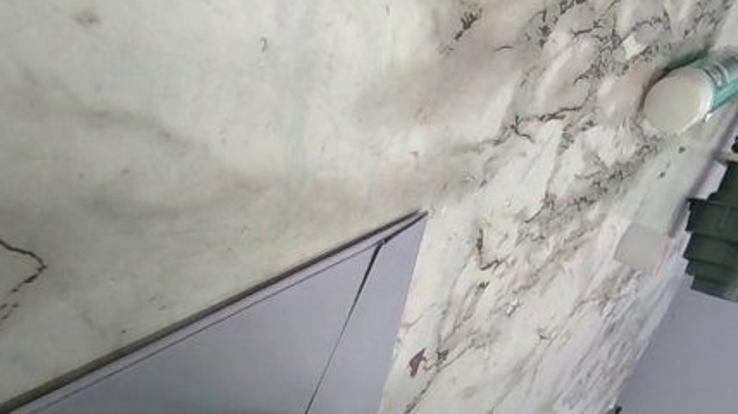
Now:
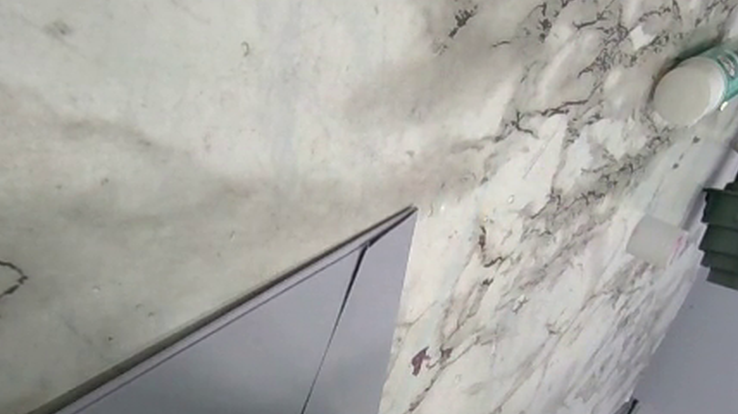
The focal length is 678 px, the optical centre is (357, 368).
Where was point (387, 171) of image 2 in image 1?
[392, 171]
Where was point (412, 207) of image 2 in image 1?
[422, 211]
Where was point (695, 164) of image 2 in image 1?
[680, 174]
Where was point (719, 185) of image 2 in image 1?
[703, 195]
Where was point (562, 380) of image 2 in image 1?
[551, 386]
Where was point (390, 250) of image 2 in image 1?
[400, 253]
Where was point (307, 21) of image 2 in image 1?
[322, 19]
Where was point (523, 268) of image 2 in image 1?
[517, 272]
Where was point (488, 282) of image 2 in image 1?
[484, 285]
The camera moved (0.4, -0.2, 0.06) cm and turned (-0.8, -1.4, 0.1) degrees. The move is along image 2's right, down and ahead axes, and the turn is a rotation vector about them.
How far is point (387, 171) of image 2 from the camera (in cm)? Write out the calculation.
In image 1: (392, 171)
Lens distortion: small
Corrected for the turn = (392, 171) rotated by (0.8, 1.4, -0.1) degrees = (408, 160)
Parallax in x = 408 − 387 = 21 px
Pixels from centre = 408 − 357 = 51 px
Depth = (focal length × move right − pixels from centre × move ahead) ÷ parallax = (678 × 0.4 − 51 × 0.06) ÷ 21 = (271.2 − 3.06) ÷ 21 = 268.14 ÷ 21 = 12.8 cm
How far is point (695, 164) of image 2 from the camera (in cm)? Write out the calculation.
In image 1: (680, 174)
Lens distortion: small
Corrected for the turn = (680, 174) rotated by (0.8, 1.4, -0.1) degrees = (702, 161)
Parallax in x = 702 − 695 = 7 px, too small to triangulate
Estimated depth ≈ 35.4 cm
